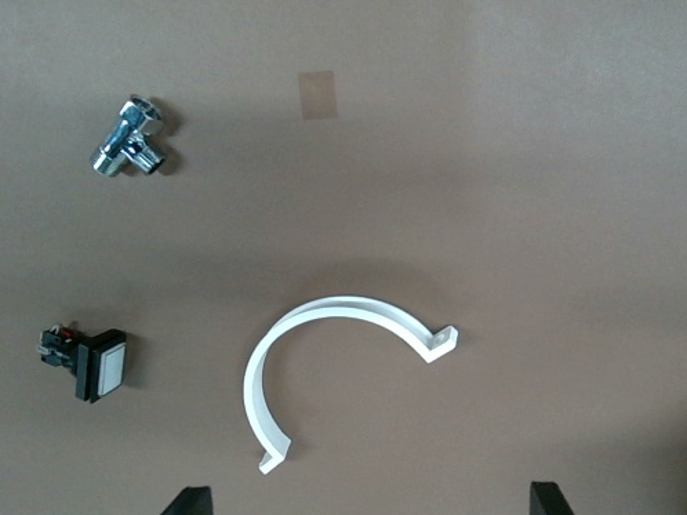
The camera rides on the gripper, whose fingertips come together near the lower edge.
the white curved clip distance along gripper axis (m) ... 0.23
